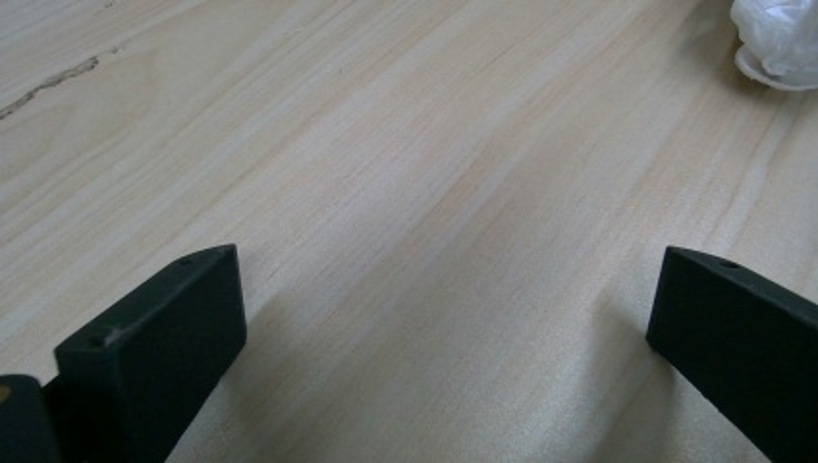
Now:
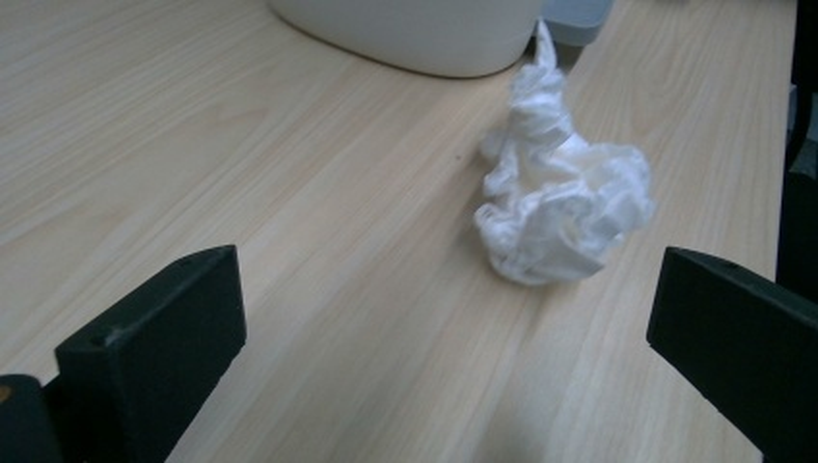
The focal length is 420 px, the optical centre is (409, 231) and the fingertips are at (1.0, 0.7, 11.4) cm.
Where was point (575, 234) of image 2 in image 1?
out of view
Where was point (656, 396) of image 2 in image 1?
out of view
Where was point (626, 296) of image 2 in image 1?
out of view
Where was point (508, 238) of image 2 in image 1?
[783, 24]
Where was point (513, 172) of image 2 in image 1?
out of view
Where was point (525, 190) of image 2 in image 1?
out of view
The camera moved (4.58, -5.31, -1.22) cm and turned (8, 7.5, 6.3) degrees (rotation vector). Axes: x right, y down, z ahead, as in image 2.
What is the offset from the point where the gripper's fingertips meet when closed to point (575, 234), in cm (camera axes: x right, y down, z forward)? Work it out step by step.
Match in image 1: out of view, so can't triangulate
Estimated depth ≈ 13.4 cm
Right of the camera = (x − centre x) × depth / focal length = (575 − 409) × 13.4 / 420 = 5.3 cm
Down from the camera = (y − centre y) × depth / focal length = (234 − 231) × 13.4 / 420 = 0.1 cm
Offset = (right, down, depth) − fingertips = (5.3, 0.1, 13.4) − (1.0, 0.7, 11.4) = (4.3, -0.6, 2.0) cm
Between the fingers? no
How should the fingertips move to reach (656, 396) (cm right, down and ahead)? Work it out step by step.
Match in image 1: out of view, so can't triangulate
Estimated depth ≈ 14.0 cm
Right of the camera = (x − centre x) × depth / focal length = (656 − 409) × 14.0 / 420 = 8.2 cm
Down from the camera = (y − centre y) × depth / focal length = (396 − 231) × 14.0 / 420 = 5.5 cm
Offset = (right, down, depth) − fingertips = (8.2, 5.5, 14.0) − (1.0, 0.7, 11.4) = (7.2, 4.8, 2.6) cm
Between the fingers? no
